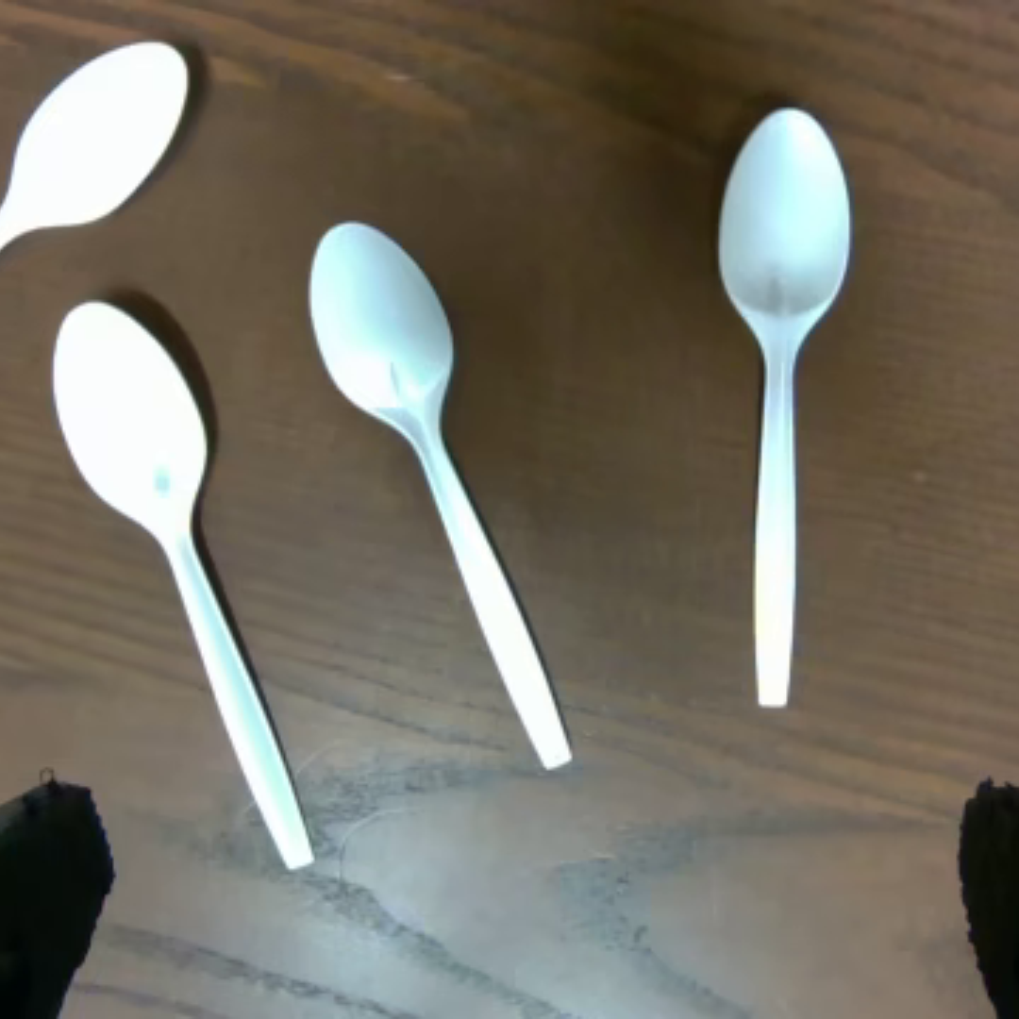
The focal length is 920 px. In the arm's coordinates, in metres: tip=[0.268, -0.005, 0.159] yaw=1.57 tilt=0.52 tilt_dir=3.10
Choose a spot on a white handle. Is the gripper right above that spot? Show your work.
White handle: pixel (227, 677)
Spot straight below the gripper: (505, 665)
Offset right in the image ≈ -0.080 m
Offset up in the image ≈ -0.004 m
Image right, in the arm's axes = (cos(yaw), sin(yaw)) = (cos(1.57), sin(1.57)) = (0.001, 1.000)
Image up, in the arm's axes = (-sin(yaw), cos(yaw)) = (-1.000, 0.001)
Move = offset right · image right + offset up · image up = -0.080 · (0.001, 1.000) + (-0.004) · (-1.000, 0.001) = (0.004, -0.080) m
Target = tip + move = (0.268, -0.005) + (0.004, -0.080) = (0.272, -0.085) m
Length of the move = √(0.004² + (-0.080)²) = 0.080 m
Lined up (within 0.02 m)? 0.080 ≥ 0.02, so no
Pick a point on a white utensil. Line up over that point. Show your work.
White utensil: pixel (108, 114)
Spot straight below the gripper: (505, 665)
Offset right in the image ≈ -0.115 m
Offset up in the image ≈ 0.156 m
Image right, in the arm's axes = (cos(yaw), sin(yaw)) = (cos(1.57), sin(1.57)) = (0.001, 1.000)
Image up, in the arm's axes = (-sin(yaw), cos(yaw)) = (-1.000, 0.001)
Move = offset right · image right + offset up · image up = -0.115 · (0.001, 1.000) + 0.156 · (-1.000, 0.001) = (-0.156, -0.115) m
Target = tip + move = (0.268, -0.005) + (-0.156, -0.115) = (0.112, -0.120) m
Length of the move = √((-0.156)² + (-0.115)²) = 0.194 m
Lined up to begin with (within 0.02 m)? 0.194 ≥ 0.02, so no
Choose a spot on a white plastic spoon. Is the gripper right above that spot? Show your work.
White plastic spoon: pixel (782, 244)
Spot straight below the gripper: (505, 665)
Offset right in the image ≈ 0.077 m
Offset up in the image ≈ 0.120 m
Image right, in the arm's axes = (cos(yaw), sin(yaw)) = (cos(1.57), sin(1.57)) = (0.001, 1.000)
Image up, in the arm's axes = (-sin(yaw), cos(yaw)) = (-1.000, 0.001)
Move = offset right · image right + offset up · image up = 0.077 · (0.001, 1.000) + 0.120 · (-1.000, 0.001) = (-0.120, 0.077) m
Target = tip + move = (0.268, -0.005) + (-0.120, 0.077) = (0.148, 0.072) m
Length of the move = √((-0.120)² + 0.077²) = 0.143 m
Lined up (within 0.02 m)? 0.143 ≥ 0.02, so no
